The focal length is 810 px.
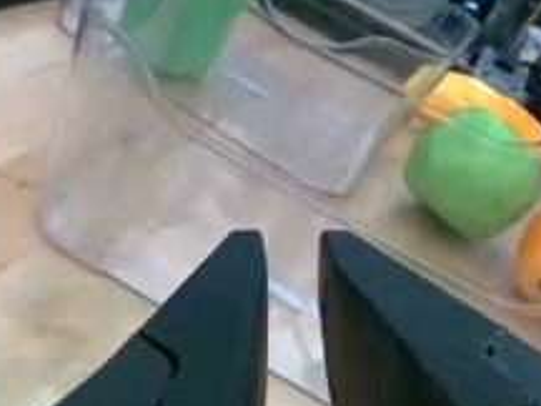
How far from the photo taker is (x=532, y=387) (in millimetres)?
67

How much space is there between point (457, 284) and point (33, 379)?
0.857 feet

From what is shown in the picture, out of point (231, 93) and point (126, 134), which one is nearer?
point (126, 134)

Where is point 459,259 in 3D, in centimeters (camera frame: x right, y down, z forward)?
(11.1, 3.2, 49.8)

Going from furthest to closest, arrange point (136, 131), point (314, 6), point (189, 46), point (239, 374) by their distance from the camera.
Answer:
point (314, 6)
point (189, 46)
point (136, 131)
point (239, 374)

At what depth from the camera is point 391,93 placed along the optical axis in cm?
48.8

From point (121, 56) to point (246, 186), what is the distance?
0.071 meters

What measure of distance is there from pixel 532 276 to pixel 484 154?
0.243 feet

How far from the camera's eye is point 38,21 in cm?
53.3

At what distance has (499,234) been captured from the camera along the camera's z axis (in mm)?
507

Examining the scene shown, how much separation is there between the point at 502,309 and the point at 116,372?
421 mm

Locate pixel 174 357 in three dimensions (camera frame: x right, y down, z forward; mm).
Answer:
(-8, 13, 72)

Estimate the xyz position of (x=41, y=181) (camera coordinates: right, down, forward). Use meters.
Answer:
(-0.112, -0.010, 0.390)

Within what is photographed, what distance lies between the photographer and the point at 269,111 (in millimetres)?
528

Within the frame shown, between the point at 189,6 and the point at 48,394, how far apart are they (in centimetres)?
27.1

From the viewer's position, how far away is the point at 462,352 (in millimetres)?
73

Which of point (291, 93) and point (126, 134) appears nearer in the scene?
point (126, 134)

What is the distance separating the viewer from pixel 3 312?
1.024ft

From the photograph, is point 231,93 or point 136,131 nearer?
point 136,131

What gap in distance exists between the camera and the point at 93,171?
332mm

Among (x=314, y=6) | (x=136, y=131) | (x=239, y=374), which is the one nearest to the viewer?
(x=239, y=374)

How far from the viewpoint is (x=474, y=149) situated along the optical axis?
48.7cm

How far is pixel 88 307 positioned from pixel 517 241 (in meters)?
0.278
